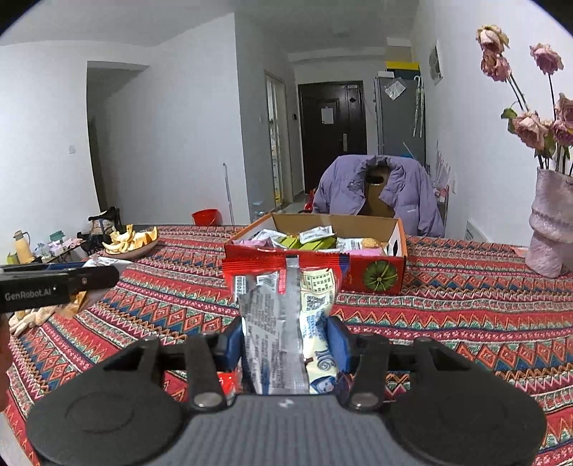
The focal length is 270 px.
Is the spot at pixel (120, 314) more than 0.6 ft from where the picture was taken?
a) Yes
b) No
a

Tell me the distance between the camera and the spot at pixel (446, 197).
a) 8.7 ft
b) 2.4 ft
c) 3.7 ft
d) 5.7 ft
d

How do the spot at pixel (408, 105) and the spot at pixel (193, 367) compare, which is closer to the camera?
a) the spot at pixel (193, 367)
b) the spot at pixel (408, 105)
a

camera to the spot at pixel (89, 335) distance pls
a) 2.1 ft
b) 1.2 ft
c) 3.7 ft
d) 6.6 ft
b

What's the camera's distance to the spot at pixel (327, 96)?
a) 13.3 ft
b) 47.8 ft
c) 7.0 ft
d) 25.3 ft
a

